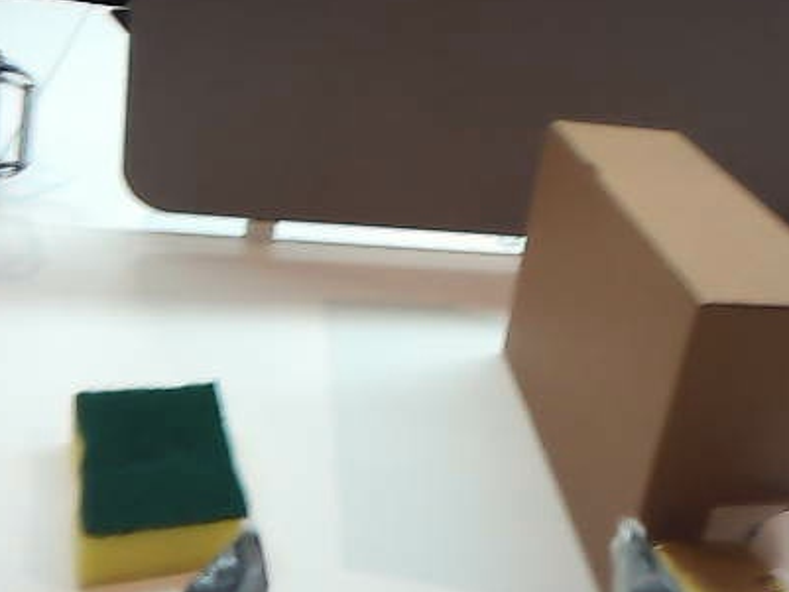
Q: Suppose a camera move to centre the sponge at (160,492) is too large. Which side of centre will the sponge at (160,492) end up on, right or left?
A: right
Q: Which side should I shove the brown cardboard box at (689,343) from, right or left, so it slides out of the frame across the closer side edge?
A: left
